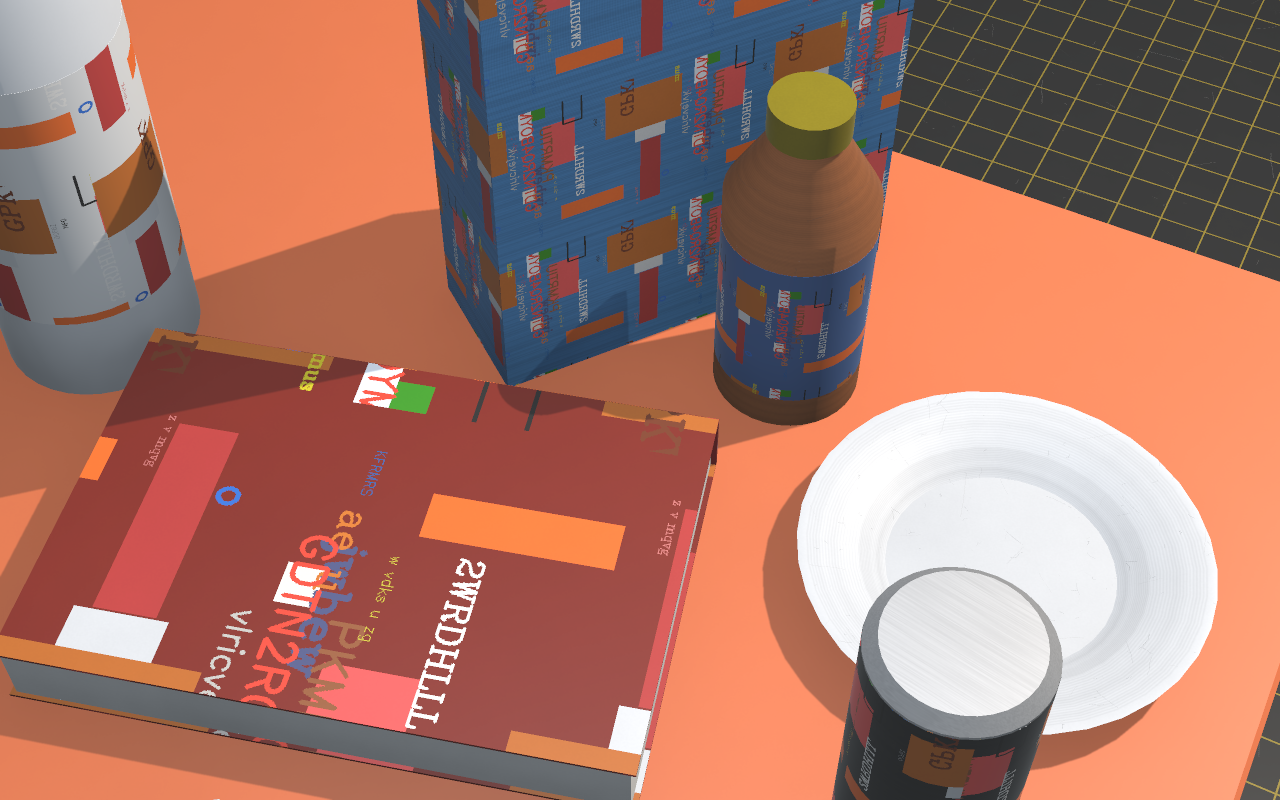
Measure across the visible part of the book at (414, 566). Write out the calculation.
Physical size ≈ 22.0 cm
Edges: (67, 500), (680, 618)
Size in the image = √((680 − 67)² + (618 − 500)²) = 624 px
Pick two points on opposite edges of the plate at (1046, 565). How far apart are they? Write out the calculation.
Physical size ≈ 14.7 cm
Edges: (812, 479), (1211, 627)
Size in the image = √((1211 − 812)² + (627 − 479)²) = 426 px
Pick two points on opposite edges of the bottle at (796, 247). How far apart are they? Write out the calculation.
Physical size ≈ 5.5 cm
Edges: (719, 243), (875, 253)
Size in the image = √((875 − 719)² + (253 − 243)²) = 156 px
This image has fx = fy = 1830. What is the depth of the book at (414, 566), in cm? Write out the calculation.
Depth = focal length × physical size / size in the image = 1830 × 22.0 / 624 = 64.5 cm
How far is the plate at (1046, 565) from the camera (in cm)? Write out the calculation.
Depth = focal length × physical size / size in the image = 1830 × 14.7 / 426 = 63.1 cm
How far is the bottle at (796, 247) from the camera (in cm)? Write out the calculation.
Depth = focal length × physical size / size in the image = 1830 × 5.5 / 156 = 64.5 cm
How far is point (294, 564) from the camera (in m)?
0.63
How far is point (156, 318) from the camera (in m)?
0.70
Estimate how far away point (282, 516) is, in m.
0.64
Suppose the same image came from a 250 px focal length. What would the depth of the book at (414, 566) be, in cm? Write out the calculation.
Depth = focal length × physical size / size in the image = 250 × 22.0 / 624 = 8.8 cm
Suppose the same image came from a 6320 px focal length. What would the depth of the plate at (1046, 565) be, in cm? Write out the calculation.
Depth = focal length × physical size / size in the image = 6320 × 14.7 / 426 = 218.1 cm
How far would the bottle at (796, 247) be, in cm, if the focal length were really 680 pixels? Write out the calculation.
Depth = focal length × physical size / size in the image = 680 × 5.5 / 156 = 24.0 cm
